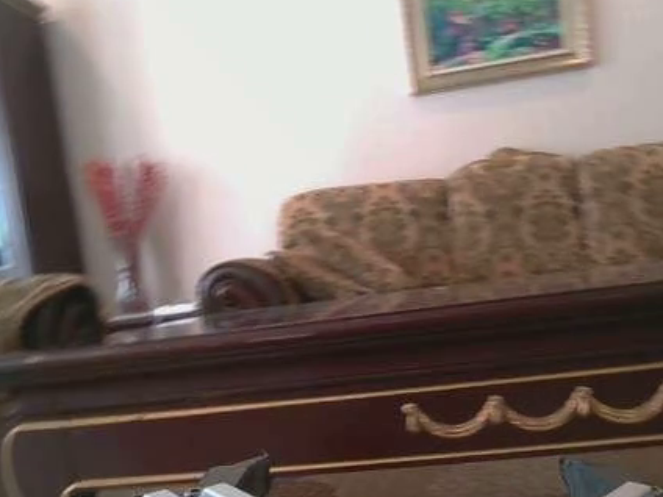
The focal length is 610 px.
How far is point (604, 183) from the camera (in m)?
2.41
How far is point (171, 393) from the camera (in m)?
0.83
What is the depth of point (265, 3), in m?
2.83
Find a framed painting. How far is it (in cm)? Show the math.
Location: (493, 14)
Opposite edges: (406, 21), (589, 15)
Span in the image = sqrt((589 - 406)**2 + (21 - 15)**2) = 183 px
Actual span ~ 79.6 cm
Depth = focal length * actual span / span in the image = 610 * 79.6 / 183 = 265.3 cm
